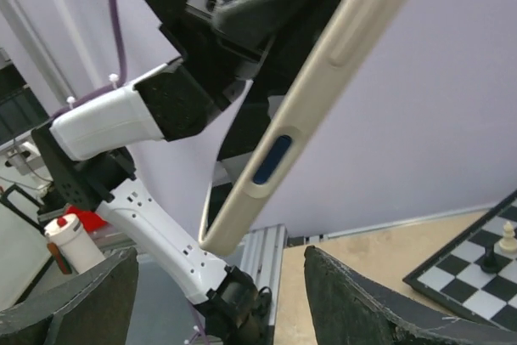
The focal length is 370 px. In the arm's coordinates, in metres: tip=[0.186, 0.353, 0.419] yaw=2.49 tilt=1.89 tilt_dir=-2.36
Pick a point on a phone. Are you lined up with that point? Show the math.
Phone: pixel (362, 19)
Spot straight below the gripper: below the image
Error right in the image: about 0.065 m
Error up in the image: about -0.029 m, after correcting for the viewing angle (in raw pixels, the point is above the landing spot)
Image right, in the arm's axes = (cos(yaw), sin(yaw)) = (cos(2.49), sin(2.49)) = (-0.795, 0.606)
Image up, in the arm's axes = (-sin(yaw), cos(yaw)) = (-0.606, -0.795)
Move = error right * image right + error up * image up = 0.065 * (-0.795, 0.606) + (-0.029) * (-0.606, -0.795) = (-0.034, 0.062) m
Target = tip + move = (0.186, 0.353) + (-0.034, 0.062) = (0.152, 0.415) m
Distance to move = sqrt((-0.034)^2 + 0.062^2) = 0.071 m
Lined up (within 0.02 m)? 0.071 >= 0.02, so no
